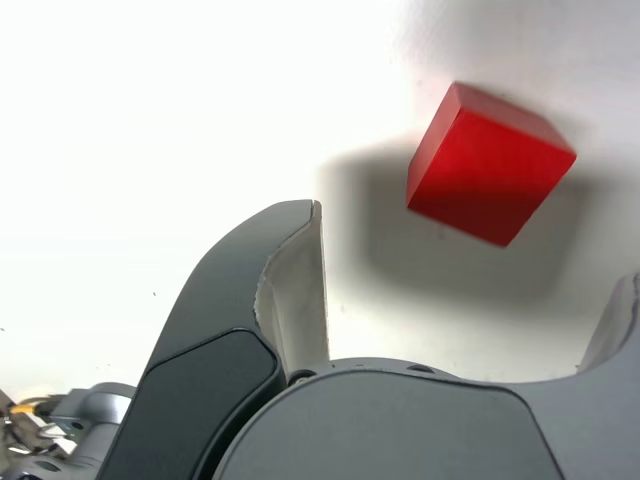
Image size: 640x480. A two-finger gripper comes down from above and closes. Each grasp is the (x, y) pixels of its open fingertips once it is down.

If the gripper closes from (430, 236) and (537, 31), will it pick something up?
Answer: Yes

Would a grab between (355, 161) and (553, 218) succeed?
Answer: Yes

